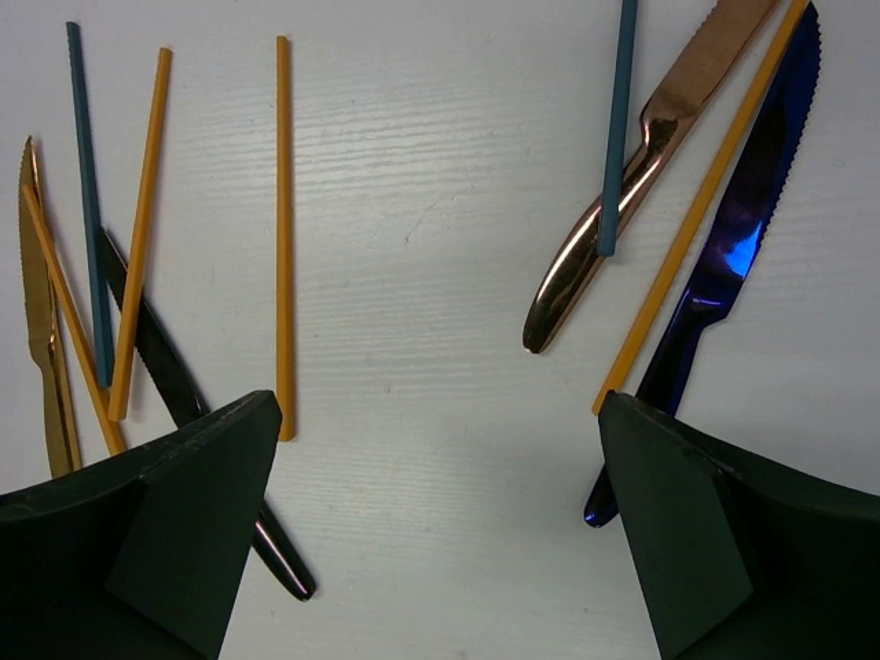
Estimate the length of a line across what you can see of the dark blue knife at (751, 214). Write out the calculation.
True size ≈ 1.9 cm
Opposite edges: (721, 201), (769, 222)
Size in pixels = sqrt((769 - 721)^2 + (222 - 201)^2) = 52 px
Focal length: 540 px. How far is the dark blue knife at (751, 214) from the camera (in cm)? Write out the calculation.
Depth = focal length * true size / size in pixels = 540 * 1.9 / 52 = 19.7 cm
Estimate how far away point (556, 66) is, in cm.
21.7
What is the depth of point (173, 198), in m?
0.266
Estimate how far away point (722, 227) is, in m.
0.206
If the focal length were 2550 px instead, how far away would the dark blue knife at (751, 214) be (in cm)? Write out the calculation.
Depth = focal length * true size / size in pixels = 2550 * 1.9 / 52 = 93.2 cm
